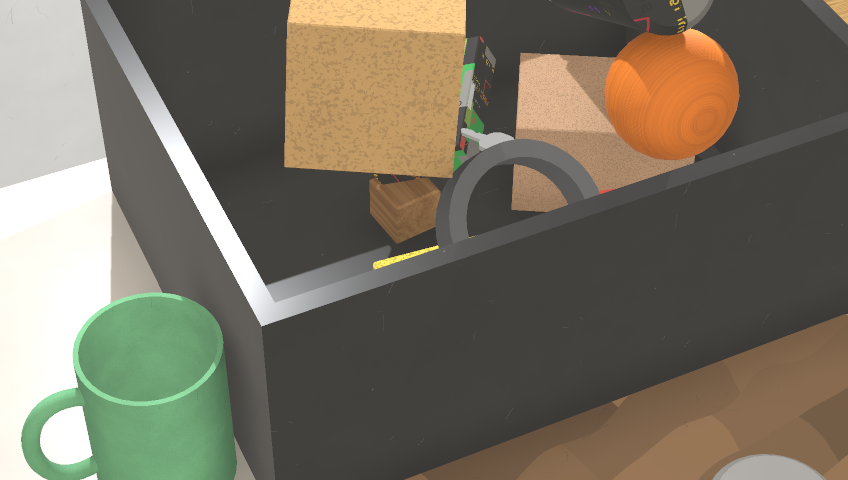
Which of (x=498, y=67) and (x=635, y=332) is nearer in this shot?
(x=635, y=332)

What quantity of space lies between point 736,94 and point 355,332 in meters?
0.303

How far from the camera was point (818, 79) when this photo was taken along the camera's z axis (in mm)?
1051

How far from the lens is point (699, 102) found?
1.027 metres

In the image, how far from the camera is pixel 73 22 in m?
1.290

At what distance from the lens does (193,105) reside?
1132mm

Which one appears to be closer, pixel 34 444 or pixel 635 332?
pixel 34 444

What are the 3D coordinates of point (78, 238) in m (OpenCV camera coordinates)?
(-0.225, -0.001, 1.135)

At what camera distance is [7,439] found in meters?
1.020

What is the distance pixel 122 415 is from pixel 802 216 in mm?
399

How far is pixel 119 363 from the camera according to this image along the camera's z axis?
3.227 feet

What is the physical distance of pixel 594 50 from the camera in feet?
4.153

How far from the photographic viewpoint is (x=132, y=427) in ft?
3.008

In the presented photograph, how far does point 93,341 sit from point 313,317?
152mm

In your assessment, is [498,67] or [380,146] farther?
[498,67]

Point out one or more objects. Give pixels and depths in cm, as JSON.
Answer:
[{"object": "block", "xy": [404, 207], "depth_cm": 110.8}, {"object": "box", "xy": [374, 85], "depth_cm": 96.1}]

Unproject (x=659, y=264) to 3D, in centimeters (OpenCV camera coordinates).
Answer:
(13.1, 1.4, 96.9)

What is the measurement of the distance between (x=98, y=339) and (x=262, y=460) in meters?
0.112
